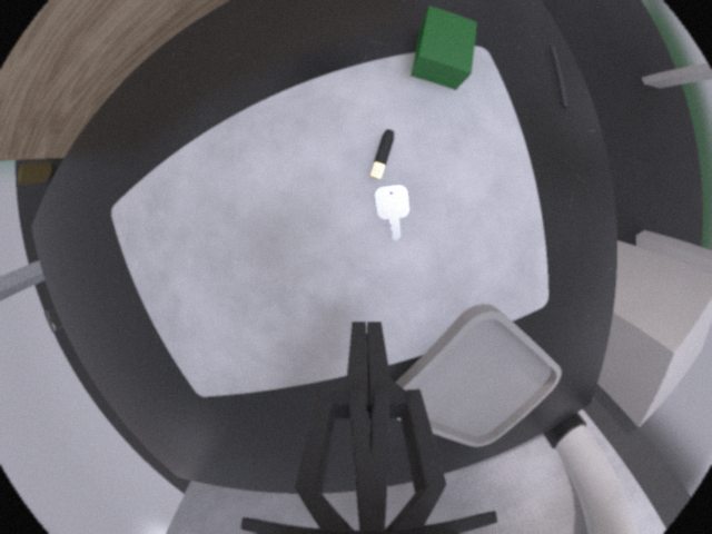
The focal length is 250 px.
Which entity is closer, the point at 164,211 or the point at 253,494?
the point at 164,211

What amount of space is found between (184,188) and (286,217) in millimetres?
118

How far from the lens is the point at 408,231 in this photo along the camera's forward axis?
0.21 metres

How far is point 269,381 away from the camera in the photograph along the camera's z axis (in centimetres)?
26.4

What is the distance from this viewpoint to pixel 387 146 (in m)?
0.18

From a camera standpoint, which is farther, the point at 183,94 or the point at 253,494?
the point at 253,494

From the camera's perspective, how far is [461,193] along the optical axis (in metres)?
0.20

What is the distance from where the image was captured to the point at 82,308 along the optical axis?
0.26 m

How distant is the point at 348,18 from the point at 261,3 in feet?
0.34

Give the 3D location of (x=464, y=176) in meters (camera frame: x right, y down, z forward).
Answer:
(0.095, -0.080, 0.199)

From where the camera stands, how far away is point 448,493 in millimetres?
321

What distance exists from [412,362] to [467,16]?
0.38 metres

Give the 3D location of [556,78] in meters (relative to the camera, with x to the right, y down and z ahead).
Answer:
(0.224, -0.211, 0.161)

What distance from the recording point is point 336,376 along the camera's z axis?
0.848 feet

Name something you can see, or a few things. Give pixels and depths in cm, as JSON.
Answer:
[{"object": "key", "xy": [392, 207], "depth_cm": 20.6}, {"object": "plug", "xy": [383, 152], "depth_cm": 18.6}, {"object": "tray", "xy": [481, 377], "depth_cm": 25.4}, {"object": "block", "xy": [444, 49], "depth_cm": 13.5}]

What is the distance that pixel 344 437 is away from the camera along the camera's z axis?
0.963 feet

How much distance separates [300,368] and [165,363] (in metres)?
0.22
